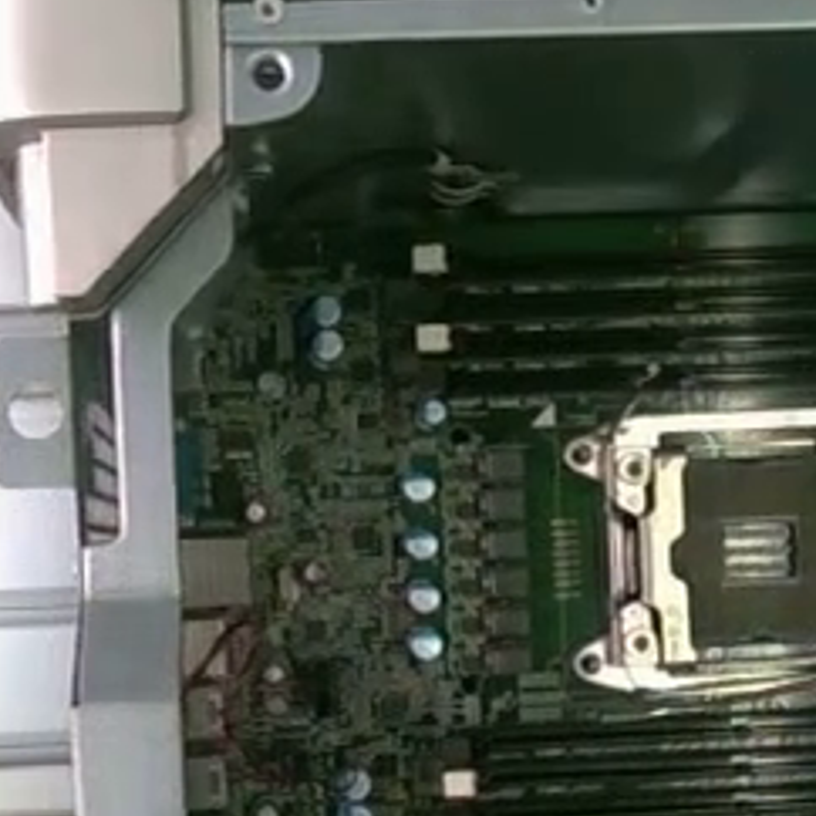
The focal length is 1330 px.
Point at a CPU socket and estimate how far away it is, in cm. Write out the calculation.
Pixel: (756, 527)
Opposite edges: (748, 414), (762, 693)
Apparent size = √((762 − 748)² + (693 − 414)²) = 279 px
Physical size ≈ 7.5 cm
Depth = focal length × physical size / apparent size = 1330 × 7.5 / 279 = 35.8 cm
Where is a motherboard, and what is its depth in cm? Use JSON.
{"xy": [726, 642], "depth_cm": 35.6}
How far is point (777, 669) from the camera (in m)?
0.36
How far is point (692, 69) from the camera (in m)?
0.23
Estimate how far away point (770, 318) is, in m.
0.35
